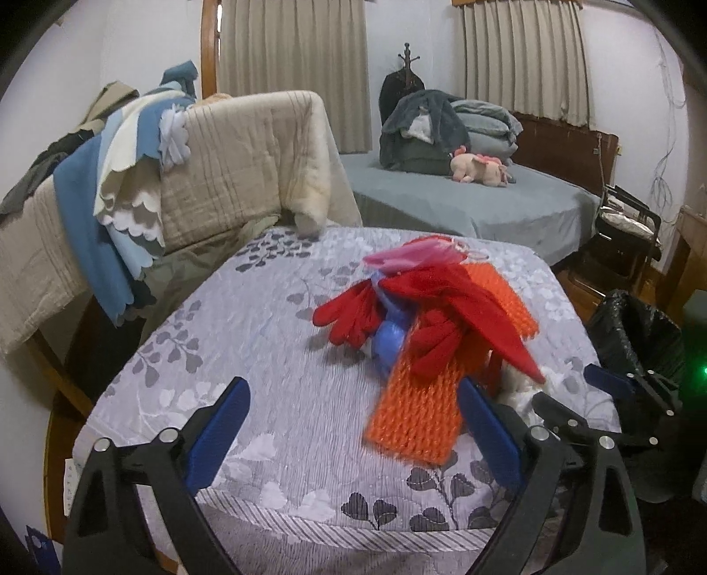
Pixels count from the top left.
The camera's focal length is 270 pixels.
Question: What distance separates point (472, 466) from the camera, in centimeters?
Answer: 16 cm.

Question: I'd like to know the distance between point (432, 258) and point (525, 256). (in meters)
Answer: 0.31 m.

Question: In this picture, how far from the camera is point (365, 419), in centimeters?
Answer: 21 cm.

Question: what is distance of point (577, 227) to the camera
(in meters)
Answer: 1.16 m.

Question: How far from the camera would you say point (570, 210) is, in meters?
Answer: 1.05 m.

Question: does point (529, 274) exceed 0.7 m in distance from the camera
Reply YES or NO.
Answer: NO.

